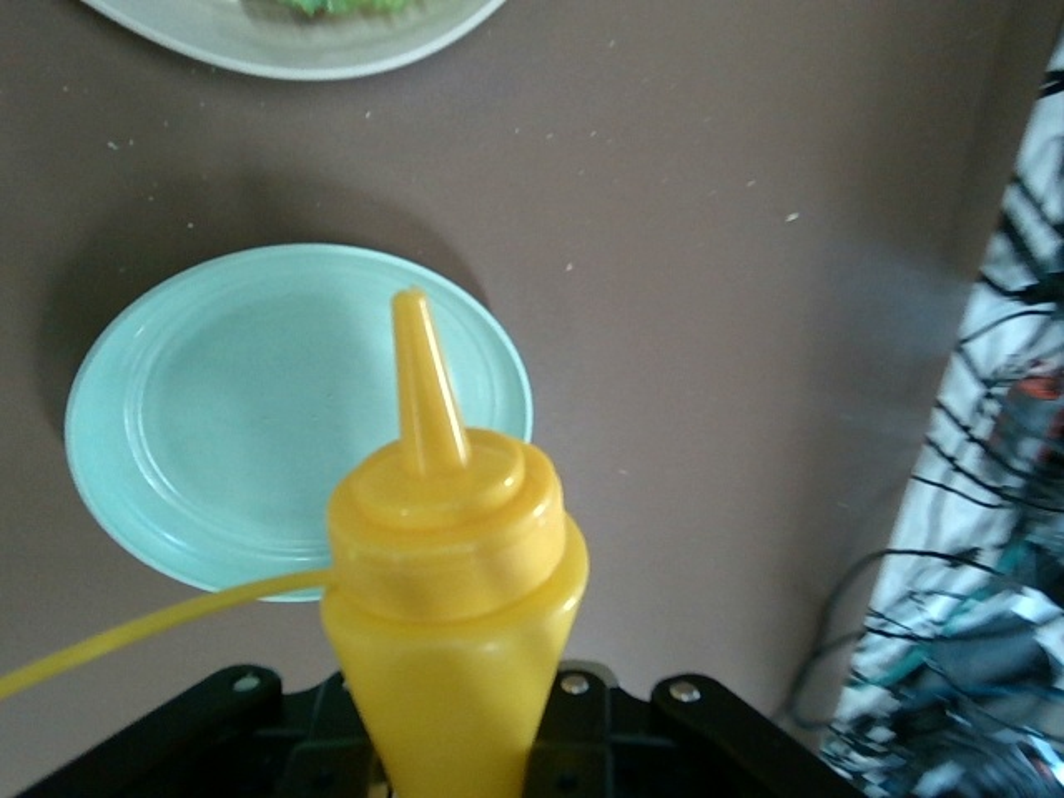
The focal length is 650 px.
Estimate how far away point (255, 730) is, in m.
0.102
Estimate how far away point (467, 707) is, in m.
0.091
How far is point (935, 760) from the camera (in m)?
0.742
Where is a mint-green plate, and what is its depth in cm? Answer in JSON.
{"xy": [235, 391], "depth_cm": 28.9}
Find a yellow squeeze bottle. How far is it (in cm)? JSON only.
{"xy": [459, 552], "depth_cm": 8.9}
